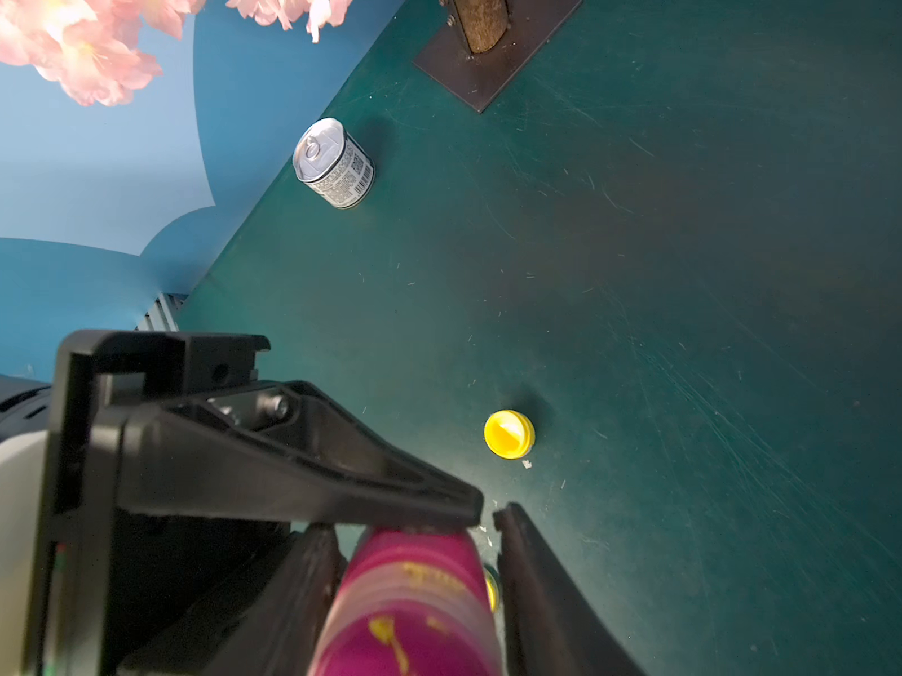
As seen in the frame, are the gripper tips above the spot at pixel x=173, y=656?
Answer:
yes
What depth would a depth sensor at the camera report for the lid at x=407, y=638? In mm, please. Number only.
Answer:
69
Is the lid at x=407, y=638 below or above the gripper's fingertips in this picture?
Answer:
below
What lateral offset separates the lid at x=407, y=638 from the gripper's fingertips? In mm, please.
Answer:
1 to the left
